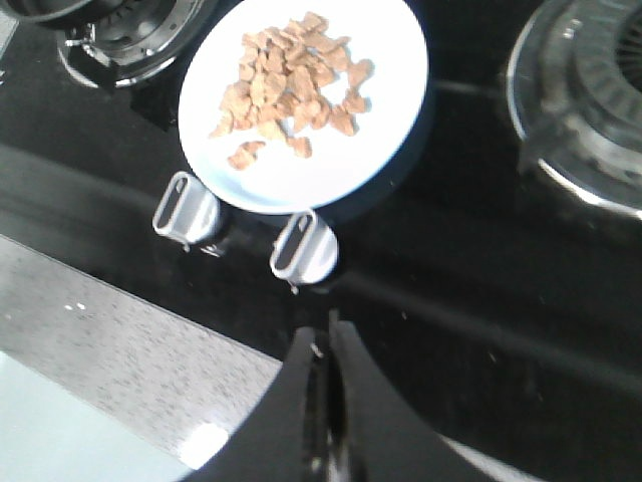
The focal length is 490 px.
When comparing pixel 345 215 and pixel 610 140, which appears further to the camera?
pixel 345 215

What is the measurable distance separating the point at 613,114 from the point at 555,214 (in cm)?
6.1

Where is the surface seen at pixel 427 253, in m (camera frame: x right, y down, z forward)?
(0.069, 0.015, 0.310)

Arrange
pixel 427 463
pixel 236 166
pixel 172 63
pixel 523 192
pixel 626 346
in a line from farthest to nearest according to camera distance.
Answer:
pixel 172 63
pixel 236 166
pixel 523 192
pixel 626 346
pixel 427 463

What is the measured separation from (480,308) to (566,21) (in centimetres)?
18.9

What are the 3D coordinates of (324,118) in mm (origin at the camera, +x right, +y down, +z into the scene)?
(5, -79, 353)

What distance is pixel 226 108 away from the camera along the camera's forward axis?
38.4 cm

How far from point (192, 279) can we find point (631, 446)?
0.927 feet

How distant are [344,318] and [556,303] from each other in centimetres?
12.3

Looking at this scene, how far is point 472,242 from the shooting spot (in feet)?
0.993

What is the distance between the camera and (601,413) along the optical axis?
0.256 m

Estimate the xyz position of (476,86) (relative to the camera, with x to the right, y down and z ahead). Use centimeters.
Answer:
(10.6, -9.5, 33.3)

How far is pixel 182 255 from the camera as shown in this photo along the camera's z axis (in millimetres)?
371

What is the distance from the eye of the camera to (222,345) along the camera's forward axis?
34.1 centimetres

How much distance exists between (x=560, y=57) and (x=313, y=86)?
16.2 centimetres

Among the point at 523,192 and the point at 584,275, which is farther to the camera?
the point at 523,192

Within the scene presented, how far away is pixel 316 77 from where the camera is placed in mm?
365

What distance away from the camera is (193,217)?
34.7cm

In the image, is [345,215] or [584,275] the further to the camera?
[345,215]

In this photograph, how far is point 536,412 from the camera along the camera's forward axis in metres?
0.266

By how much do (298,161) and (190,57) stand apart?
155 mm

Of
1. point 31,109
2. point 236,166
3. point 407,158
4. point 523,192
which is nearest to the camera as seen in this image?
point 523,192

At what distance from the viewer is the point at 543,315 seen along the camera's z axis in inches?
10.95
